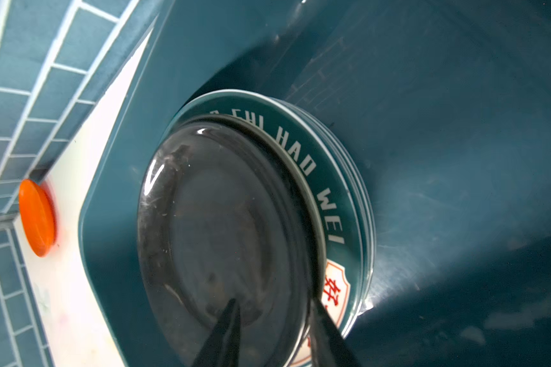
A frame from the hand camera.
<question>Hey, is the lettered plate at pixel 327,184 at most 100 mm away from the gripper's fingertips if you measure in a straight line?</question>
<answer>yes</answer>
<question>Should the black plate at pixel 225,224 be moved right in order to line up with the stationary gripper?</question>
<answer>yes</answer>
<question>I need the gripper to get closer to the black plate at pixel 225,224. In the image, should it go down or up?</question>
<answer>up</answer>
